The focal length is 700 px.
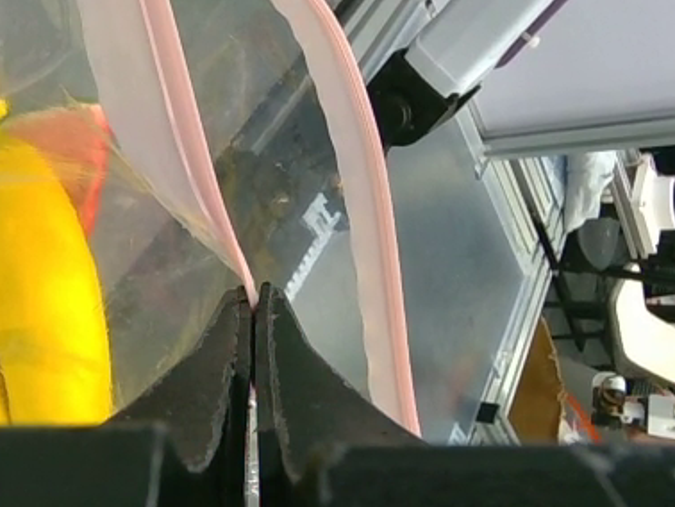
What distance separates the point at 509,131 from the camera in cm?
96.0

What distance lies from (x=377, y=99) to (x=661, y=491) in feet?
1.795

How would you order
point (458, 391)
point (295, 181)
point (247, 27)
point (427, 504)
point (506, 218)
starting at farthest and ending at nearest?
point (506, 218)
point (458, 391)
point (295, 181)
point (247, 27)
point (427, 504)

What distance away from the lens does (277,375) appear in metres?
0.098

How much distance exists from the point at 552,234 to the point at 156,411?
112.5 cm

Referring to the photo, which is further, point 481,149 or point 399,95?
point 481,149

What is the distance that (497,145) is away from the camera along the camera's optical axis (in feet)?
3.138

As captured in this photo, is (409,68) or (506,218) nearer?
(409,68)

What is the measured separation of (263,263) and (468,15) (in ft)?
0.840

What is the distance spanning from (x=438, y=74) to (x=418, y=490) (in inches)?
20.78

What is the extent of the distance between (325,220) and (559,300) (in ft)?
8.986

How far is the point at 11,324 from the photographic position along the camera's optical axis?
206 mm

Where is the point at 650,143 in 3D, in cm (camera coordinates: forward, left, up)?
(87.2, -37.3, 13.3)

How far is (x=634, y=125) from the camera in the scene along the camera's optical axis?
874mm

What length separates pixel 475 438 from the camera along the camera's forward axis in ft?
3.048

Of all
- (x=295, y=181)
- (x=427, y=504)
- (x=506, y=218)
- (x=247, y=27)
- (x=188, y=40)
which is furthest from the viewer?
(x=506, y=218)

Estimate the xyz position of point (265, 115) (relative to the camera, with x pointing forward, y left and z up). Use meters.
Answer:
(0.603, 0.064, 0.121)

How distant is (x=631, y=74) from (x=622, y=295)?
84.65 inches

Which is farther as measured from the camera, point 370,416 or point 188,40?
point 188,40

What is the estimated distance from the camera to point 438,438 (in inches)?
33.51

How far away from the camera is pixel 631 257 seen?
5.229 ft

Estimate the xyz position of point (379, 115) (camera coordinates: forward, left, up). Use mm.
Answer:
(564, -33, 111)

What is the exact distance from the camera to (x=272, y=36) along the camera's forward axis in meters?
0.610
